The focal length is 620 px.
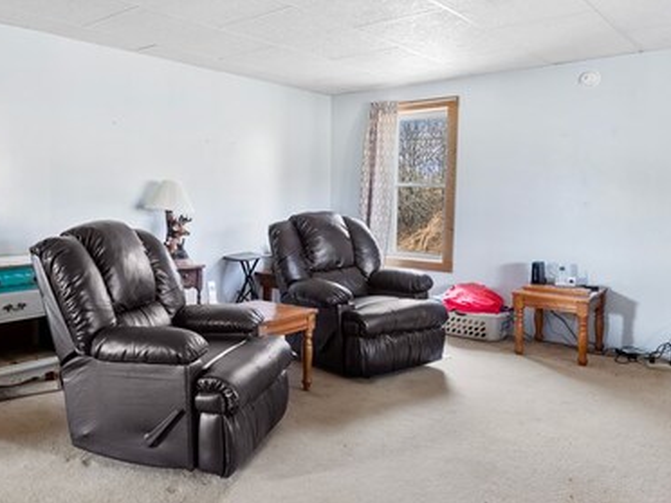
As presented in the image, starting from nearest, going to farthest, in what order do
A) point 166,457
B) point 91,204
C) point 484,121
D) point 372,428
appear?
point 166,457
point 372,428
point 91,204
point 484,121

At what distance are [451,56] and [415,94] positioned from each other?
3.66 ft

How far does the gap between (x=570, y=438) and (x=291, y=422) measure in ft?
4.49

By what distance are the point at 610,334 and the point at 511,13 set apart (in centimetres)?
266

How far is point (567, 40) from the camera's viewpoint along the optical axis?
4.43 m

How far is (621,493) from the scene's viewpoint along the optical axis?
8.94ft

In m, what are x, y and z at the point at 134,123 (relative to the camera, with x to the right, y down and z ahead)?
(-1.54, -0.98, 4.49)

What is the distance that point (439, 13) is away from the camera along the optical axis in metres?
3.69

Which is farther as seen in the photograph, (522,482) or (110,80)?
(110,80)

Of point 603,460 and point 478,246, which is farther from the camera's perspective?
point 478,246

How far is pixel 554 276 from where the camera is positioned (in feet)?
17.2

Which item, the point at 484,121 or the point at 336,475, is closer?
the point at 336,475

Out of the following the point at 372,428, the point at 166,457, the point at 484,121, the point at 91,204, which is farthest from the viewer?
the point at 484,121

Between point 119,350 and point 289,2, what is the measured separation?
211cm

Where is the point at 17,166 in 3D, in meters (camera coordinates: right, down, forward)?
(-2.08, -0.55, 3.73)

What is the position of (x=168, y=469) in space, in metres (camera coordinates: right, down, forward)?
(-0.72, 0.94, 2.63)

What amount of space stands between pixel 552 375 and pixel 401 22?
250 cm

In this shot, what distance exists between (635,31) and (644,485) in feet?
9.43

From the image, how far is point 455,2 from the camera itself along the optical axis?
3.50 meters

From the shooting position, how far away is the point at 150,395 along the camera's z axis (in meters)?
2.56

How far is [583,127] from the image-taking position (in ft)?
16.9

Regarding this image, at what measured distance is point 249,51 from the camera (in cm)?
446

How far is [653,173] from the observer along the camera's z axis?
4.91 meters
